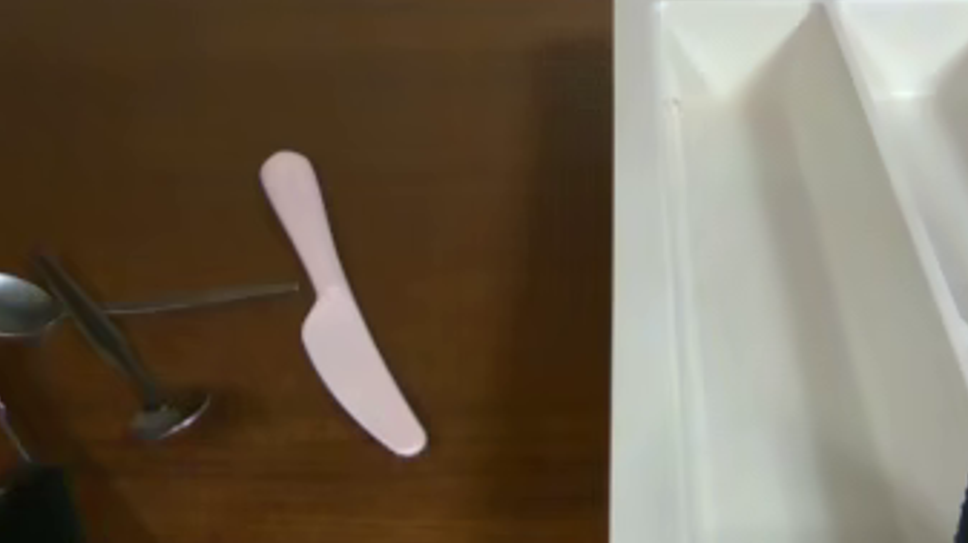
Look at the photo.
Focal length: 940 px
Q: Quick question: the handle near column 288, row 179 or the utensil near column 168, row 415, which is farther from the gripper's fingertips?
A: The handle.
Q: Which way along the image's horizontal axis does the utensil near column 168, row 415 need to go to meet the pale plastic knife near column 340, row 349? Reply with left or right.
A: Right.
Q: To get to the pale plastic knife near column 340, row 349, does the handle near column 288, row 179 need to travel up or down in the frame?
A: Down.
